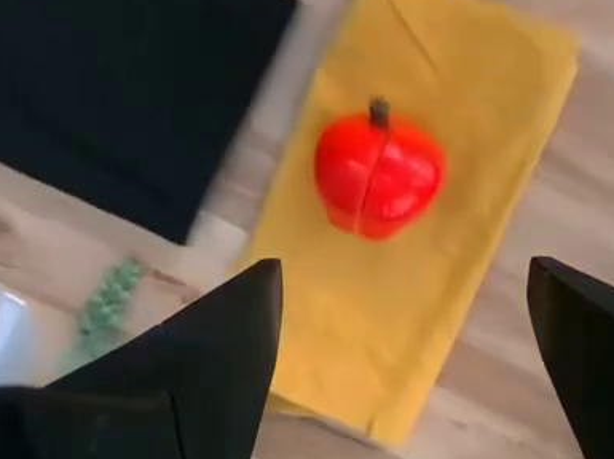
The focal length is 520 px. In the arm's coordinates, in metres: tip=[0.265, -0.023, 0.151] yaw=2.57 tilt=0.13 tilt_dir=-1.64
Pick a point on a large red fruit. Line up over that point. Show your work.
Large red fruit: pixel (378, 169)
Spot straight below the gripper: (403, 167)
Offset right in the picture ~ -0.010 m
Offset up in the picture ~ -0.001 m
Picture right, in the arm's axes = (cos(yaw), sin(yaw)) = (cos(2.57), sin(2.57)) = (-0.841, 0.541)
Picture up, in the arm's axes = (-sin(yaw), cos(yaw)) = (-0.541, -0.841)
Move = offset right * picture right + offset up * picture up = -0.010 * (-0.841, 0.541) + (-0.001) * (-0.541, -0.841) = (0.009, -0.005) m
Goal = tip + move = (0.265, -0.023) + (0.009, -0.005) = (0.274, -0.028) m
Distance to move = sqrt(0.009**2 + (-0.005)**2) = 0.010 m
Lined up to begin with (within 0.02 m)? 0.010 < 0.02, so yes
